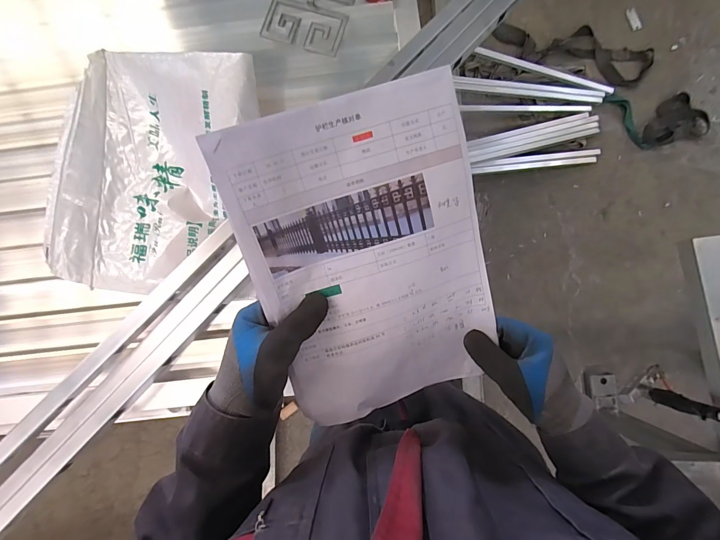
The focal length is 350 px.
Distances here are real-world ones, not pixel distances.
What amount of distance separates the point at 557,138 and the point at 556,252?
1.549ft

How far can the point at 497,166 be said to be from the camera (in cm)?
138.8

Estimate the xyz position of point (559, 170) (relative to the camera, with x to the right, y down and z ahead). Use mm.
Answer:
(824, -411, 1442)

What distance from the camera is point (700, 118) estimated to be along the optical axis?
1.465 m

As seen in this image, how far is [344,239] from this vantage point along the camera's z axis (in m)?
0.309

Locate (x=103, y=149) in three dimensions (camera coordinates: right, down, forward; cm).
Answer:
(-48.6, -22.8, 66.0)

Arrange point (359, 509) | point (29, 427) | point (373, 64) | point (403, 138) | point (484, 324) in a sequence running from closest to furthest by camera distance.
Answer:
point (359, 509)
point (403, 138)
point (484, 324)
point (29, 427)
point (373, 64)

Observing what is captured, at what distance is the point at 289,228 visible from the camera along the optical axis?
298 millimetres

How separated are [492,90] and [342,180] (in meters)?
1.456

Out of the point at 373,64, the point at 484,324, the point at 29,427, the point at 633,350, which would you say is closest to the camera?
the point at 484,324

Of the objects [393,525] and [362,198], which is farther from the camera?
[362,198]

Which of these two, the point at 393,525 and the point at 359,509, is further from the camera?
the point at 359,509

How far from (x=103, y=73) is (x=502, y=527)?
2.964 feet

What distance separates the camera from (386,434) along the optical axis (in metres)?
0.347

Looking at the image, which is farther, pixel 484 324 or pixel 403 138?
pixel 484 324

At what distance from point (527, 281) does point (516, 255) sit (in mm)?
112

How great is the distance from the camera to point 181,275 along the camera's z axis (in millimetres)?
628

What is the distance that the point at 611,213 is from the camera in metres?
1.413

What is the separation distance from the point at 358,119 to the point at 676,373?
61.55 inches

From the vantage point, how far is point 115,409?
607 millimetres

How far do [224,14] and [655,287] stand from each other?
165.3 cm

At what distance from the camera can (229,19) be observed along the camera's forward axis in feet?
2.372

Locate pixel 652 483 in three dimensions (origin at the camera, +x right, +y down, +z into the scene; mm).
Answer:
(264, 193, 314)
